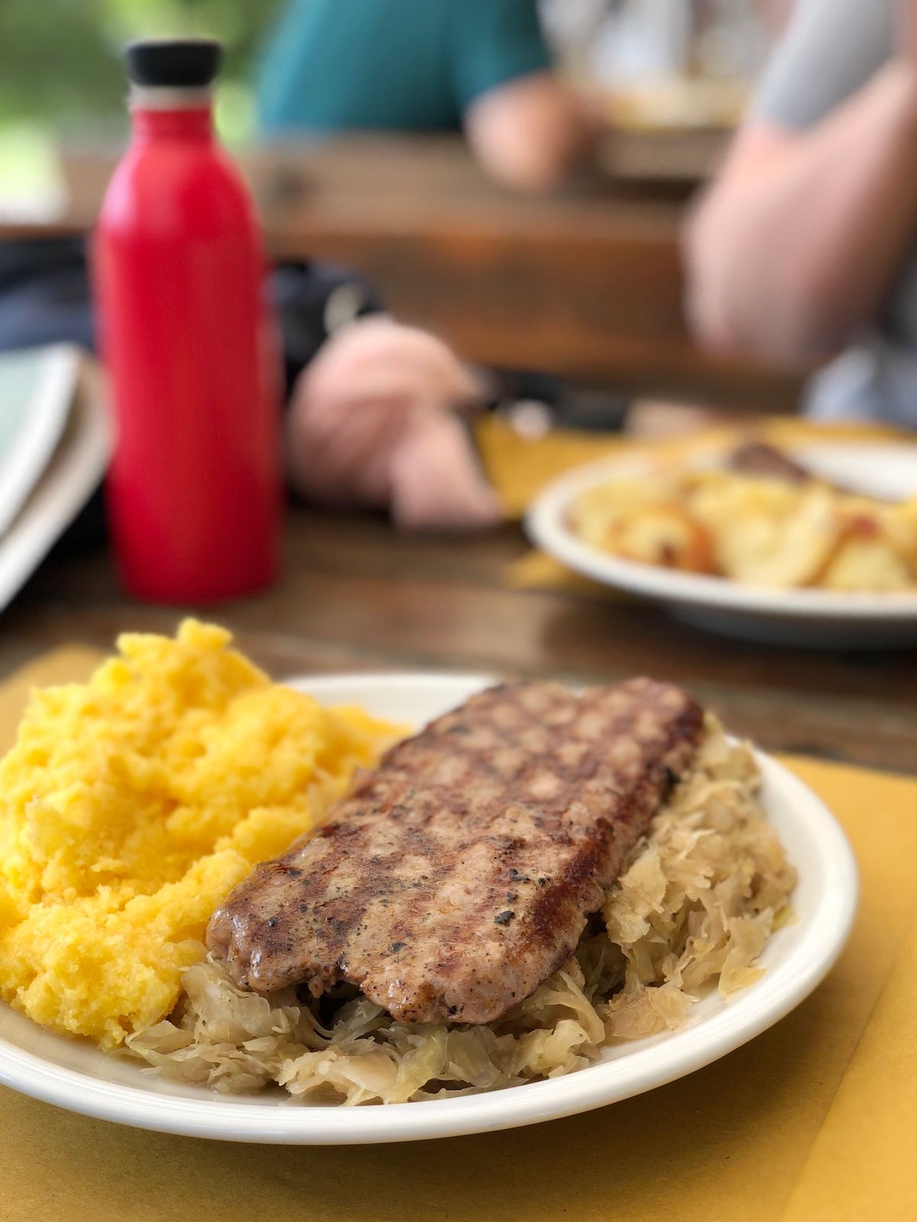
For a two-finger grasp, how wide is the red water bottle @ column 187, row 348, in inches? 3.1 inches
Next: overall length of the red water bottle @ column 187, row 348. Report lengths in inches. 9.9 inches
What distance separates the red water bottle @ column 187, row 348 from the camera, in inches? 36.0 inches
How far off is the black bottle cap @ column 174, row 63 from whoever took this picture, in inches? 34.5 inches
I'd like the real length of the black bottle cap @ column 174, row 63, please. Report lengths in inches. 1.6 inches
